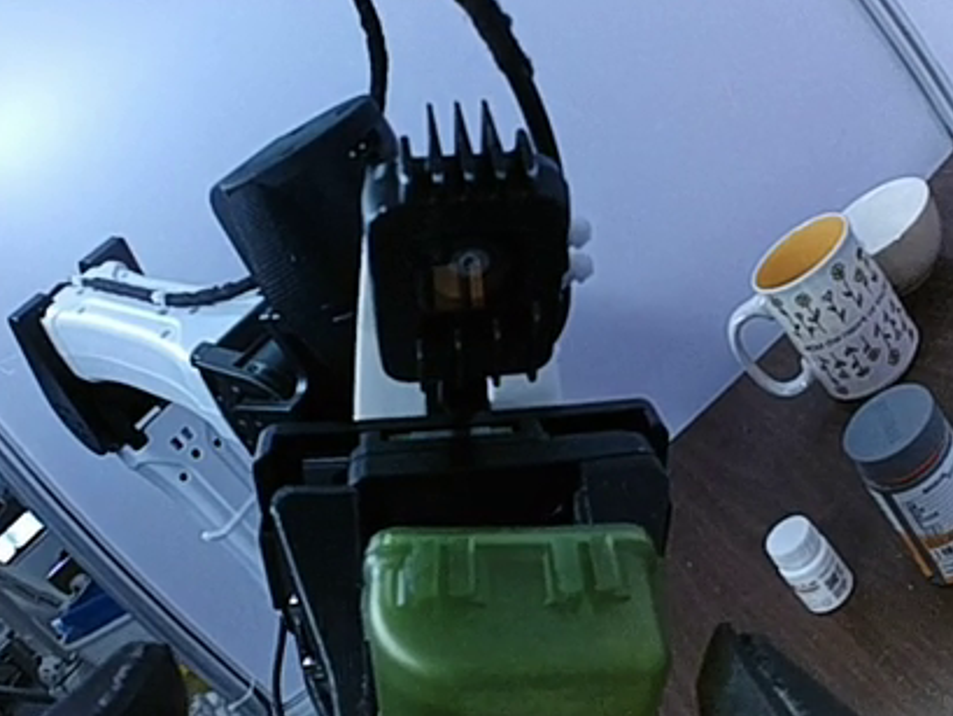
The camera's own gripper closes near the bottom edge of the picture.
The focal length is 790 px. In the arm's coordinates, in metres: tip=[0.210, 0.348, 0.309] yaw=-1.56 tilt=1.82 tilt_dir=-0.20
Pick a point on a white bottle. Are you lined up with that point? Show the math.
White bottle: at (807, 560)
Going straight down, the gripper lands at: (441, 686)
Error right in the image ~ 0.069 m
Error up in the image ~ 0.286 m
Image right, in the arm's axes = (cos(yaw), sin(yaw)) = (cos(-1.56), sin(-1.56)) = (0.011, -1.000)
Image up, in the arm's axes = (-sin(yaw), cos(yaw)) = (1.000, 0.011)
Move = error right * image right + error up * image up = 0.069 * (0.011, -1.000) + 0.286 * (1.000, 0.011) = (0.287, -0.066) m
New position = tip + move = (0.210, 0.348) + (0.287, -0.066) = (0.497, 0.282) m
Distance to move = sqrt(0.287**2 + (-0.066)**2) = 0.294 m
Lined up (within 0.02 m)? 0.294 >= 0.02, so no
